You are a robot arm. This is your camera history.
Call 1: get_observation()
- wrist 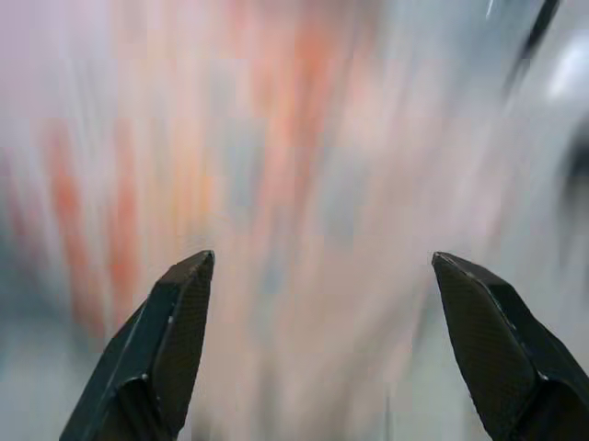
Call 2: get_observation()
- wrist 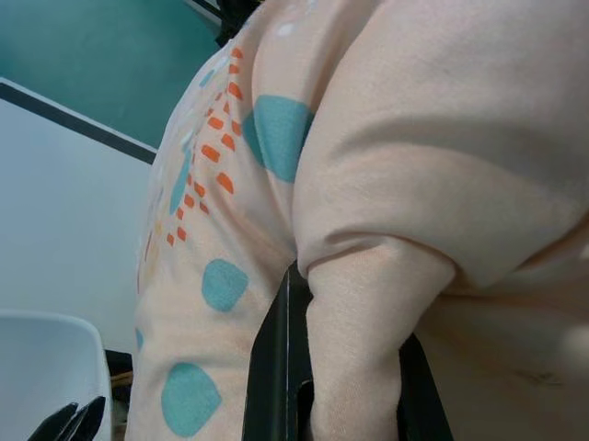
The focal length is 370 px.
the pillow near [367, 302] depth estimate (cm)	6.1
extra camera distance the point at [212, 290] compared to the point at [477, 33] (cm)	5.4
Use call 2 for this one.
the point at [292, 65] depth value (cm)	9.6
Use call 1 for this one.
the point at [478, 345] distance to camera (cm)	8.5
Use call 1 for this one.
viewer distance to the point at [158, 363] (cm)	6.9
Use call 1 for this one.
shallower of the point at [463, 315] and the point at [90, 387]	point at [90, 387]
